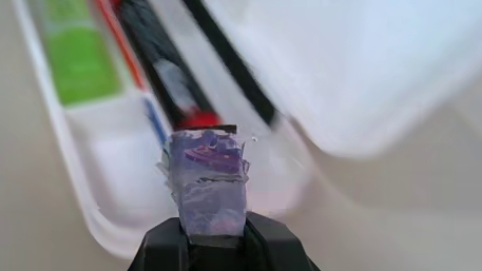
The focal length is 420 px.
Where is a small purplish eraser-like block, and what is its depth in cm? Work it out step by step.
Position in the image: (211, 176)
Edge pixels: (169, 181), (246, 181)
Size in pixels = 246 - 169 = 77 px
Physical size: about 1.7 cm
Distance from the camera = focal length * physical size / size in pixels = 420 * 1.7 / 77 = 9.3 cm
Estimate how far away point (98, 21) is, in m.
0.217
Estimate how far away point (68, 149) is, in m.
0.189
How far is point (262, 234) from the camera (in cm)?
8.1
